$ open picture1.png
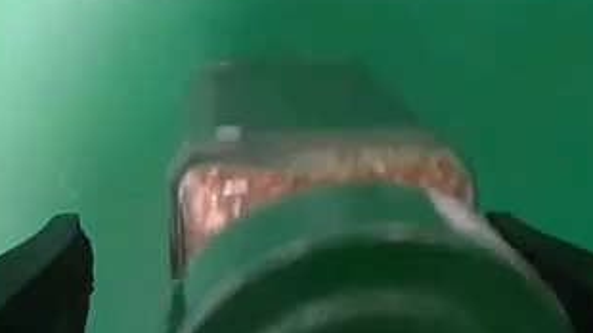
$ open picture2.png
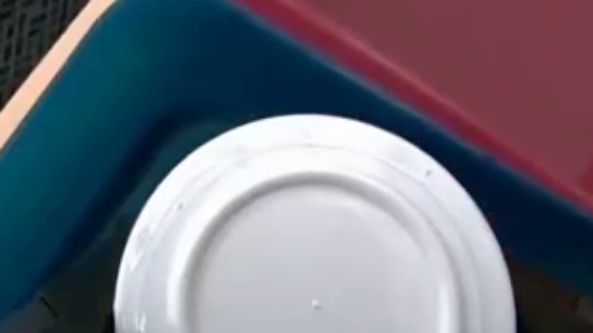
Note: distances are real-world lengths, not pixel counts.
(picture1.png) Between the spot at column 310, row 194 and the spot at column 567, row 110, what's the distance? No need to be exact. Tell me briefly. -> About 13 cm.
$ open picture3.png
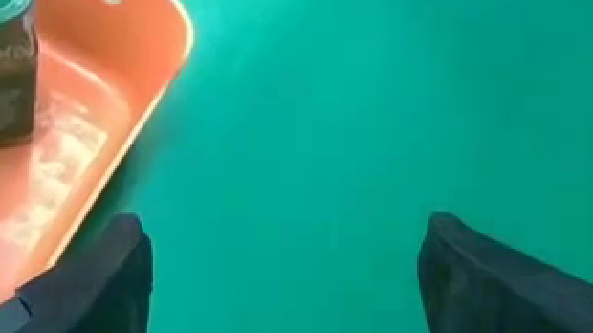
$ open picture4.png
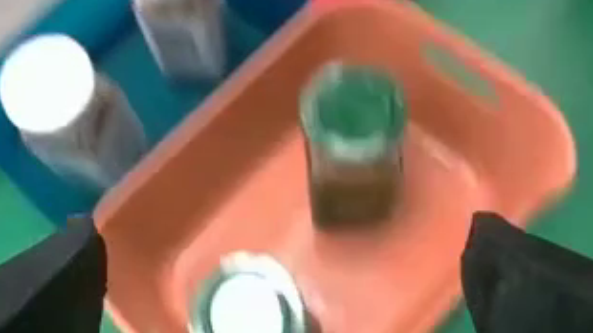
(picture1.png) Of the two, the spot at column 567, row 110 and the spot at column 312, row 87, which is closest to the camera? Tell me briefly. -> Should be the spot at column 312, row 87.
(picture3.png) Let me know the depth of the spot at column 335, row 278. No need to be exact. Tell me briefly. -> The spot at column 335, row 278 sits about 36 cm away.
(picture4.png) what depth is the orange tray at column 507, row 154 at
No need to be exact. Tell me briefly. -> The depth is 33 cm.
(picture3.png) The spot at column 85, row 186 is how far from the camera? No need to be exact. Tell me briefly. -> 32 cm from the camera.
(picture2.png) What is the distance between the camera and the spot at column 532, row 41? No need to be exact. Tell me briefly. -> It's 20 cm away.
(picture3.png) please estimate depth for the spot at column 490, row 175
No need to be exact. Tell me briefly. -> About 44 cm from the camera.
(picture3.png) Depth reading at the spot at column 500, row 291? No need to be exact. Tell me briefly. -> The spot at column 500, row 291 sits about 8 cm away.
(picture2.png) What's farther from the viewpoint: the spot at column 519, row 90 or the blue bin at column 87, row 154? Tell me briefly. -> My answer is the spot at column 519, row 90.
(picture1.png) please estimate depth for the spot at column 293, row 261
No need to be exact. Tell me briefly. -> Its depth is about 6 cm.
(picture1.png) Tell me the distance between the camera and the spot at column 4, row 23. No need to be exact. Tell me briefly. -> The spot at column 4, row 23 sits about 15 cm away.
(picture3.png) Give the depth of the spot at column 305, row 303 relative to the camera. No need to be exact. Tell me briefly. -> Close to 35 cm.
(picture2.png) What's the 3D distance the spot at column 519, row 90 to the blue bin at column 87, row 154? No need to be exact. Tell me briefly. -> It comes to 13 cm.
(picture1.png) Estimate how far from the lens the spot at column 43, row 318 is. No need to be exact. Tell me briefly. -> 8 cm.
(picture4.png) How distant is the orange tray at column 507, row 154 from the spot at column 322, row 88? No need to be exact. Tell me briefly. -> Roughly 12 cm in a straight line.
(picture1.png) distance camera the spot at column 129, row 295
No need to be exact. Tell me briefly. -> It's roughly 18 cm from the lens.
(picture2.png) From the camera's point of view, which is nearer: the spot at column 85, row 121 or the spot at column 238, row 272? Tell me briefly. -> Pretty sure it's the spot at column 238, row 272.
